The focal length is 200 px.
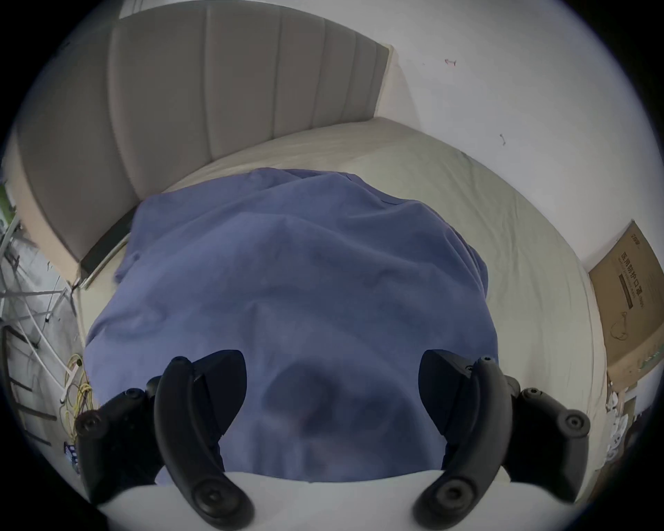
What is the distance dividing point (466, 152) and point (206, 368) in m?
1.047

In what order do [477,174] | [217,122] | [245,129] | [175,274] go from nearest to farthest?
[175,274], [217,122], [245,129], [477,174]

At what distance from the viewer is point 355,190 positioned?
24.6cm

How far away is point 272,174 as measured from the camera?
0.846 feet

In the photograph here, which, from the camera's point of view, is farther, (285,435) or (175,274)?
(175,274)

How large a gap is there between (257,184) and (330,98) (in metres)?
0.438

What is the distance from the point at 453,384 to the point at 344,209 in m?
0.206

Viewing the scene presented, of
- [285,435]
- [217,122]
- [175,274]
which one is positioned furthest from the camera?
[217,122]

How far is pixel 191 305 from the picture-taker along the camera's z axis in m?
0.141

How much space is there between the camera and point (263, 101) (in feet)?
0.977

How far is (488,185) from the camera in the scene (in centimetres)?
46.2

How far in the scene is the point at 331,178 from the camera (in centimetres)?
24.8

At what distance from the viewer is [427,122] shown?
26.34 inches

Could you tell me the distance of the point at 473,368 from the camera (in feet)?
0.194

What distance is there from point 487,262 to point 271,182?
13.19 inches

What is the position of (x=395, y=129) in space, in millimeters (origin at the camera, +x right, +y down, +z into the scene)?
(239, -518, 604)

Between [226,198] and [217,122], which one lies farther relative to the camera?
[217,122]

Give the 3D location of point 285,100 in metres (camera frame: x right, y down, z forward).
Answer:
(-0.108, -0.384, 0.339)

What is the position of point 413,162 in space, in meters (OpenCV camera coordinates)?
(0.193, -0.247, 0.401)

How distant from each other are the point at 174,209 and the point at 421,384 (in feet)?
1.075

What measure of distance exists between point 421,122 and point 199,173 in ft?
2.998

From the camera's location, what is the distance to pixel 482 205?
35.0cm

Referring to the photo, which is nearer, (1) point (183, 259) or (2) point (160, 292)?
(2) point (160, 292)
